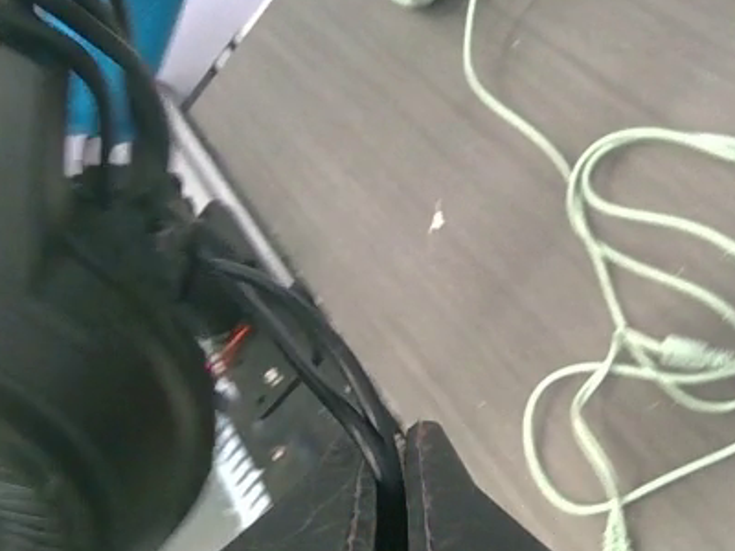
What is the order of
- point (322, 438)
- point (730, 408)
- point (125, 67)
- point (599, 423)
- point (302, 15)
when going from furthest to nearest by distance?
1. point (302, 15)
2. point (322, 438)
3. point (599, 423)
4. point (730, 408)
5. point (125, 67)

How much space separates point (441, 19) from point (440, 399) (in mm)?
279

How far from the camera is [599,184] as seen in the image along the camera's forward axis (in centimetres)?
45.0

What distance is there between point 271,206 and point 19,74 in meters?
0.51

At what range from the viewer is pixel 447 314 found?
0.49 metres

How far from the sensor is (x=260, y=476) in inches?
21.07

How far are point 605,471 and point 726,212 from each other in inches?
5.70

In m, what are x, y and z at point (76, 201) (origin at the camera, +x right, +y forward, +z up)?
(-0.049, 0.139, 0.012)

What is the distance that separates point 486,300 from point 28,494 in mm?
364

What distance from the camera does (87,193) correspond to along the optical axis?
142 mm

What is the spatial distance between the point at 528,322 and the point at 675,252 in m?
0.09

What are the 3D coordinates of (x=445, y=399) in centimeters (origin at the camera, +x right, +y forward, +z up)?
(4.7, 46.5, -7.4)

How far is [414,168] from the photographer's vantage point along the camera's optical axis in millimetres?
546

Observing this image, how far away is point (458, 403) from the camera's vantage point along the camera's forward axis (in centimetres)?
45.9

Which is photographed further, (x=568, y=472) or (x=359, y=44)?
(x=359, y=44)

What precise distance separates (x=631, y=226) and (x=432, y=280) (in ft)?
0.43

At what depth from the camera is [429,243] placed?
0.52 m

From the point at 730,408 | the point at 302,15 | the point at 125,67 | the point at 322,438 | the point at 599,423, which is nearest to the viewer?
the point at 125,67

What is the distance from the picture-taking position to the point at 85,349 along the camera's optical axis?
0.14m

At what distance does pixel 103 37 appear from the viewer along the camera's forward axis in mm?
136

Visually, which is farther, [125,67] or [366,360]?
[366,360]

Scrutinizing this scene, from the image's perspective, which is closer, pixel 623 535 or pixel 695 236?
pixel 623 535

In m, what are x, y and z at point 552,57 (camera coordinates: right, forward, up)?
(0.116, 0.504, 0.136)
